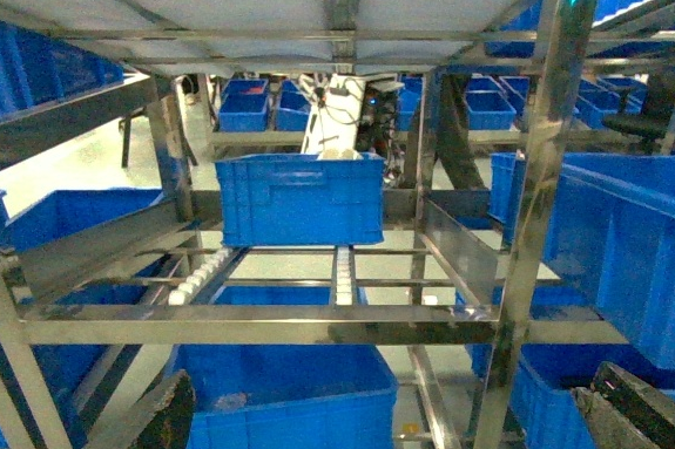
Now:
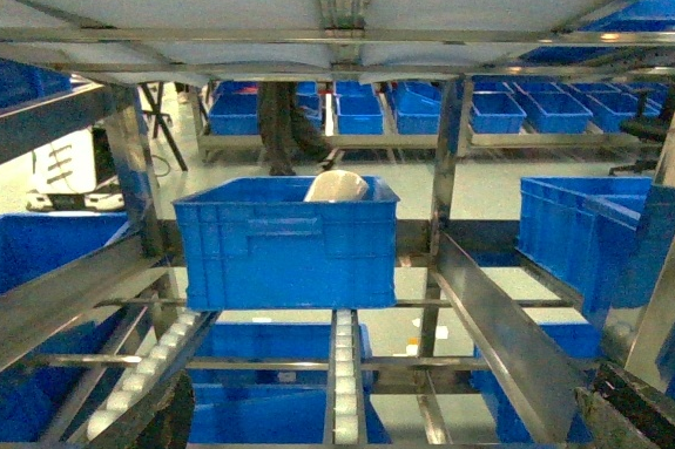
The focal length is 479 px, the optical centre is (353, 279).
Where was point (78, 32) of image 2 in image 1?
[162, 31]
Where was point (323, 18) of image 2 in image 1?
[327, 20]
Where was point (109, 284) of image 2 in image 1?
[150, 238]
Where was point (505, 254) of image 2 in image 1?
[479, 219]
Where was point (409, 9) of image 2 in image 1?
[384, 15]
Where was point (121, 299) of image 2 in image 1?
[161, 249]
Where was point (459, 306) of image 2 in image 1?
[437, 253]
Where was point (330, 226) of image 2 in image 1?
[332, 179]
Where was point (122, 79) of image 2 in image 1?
[168, 70]
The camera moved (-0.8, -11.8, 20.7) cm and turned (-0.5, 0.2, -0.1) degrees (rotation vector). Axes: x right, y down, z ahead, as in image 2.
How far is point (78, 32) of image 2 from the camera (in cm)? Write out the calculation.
Same point in image 1: (162, 31)
Lens distortion: small
Without the rotation = (162, 31) rotated by (0.5, -0.2, 0.1) degrees = (160, 25)
Shift in x = 160 - 78 = 82 px
Pixels from centre = 160 - 353 = -193 px
Depth = (focal length * move right - pixels from centre * move ahead) / shift = (479 * (-0.8) - (-193) * 20.7) / 82 = (-383.2 - (-3995.1)) / 82 = 3611.9 / 82 = 44.0 cm
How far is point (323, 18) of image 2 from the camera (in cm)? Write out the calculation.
Same point in image 1: (327, 20)
Lens distortion: small
Without the rotation = (327, 20) rotated by (0.5, -0.2, 0.1) degrees = (326, 14)
Shift in y = 14 - 18 = -4 px, too small to triangulate
Depth by eye: about 40.7 cm
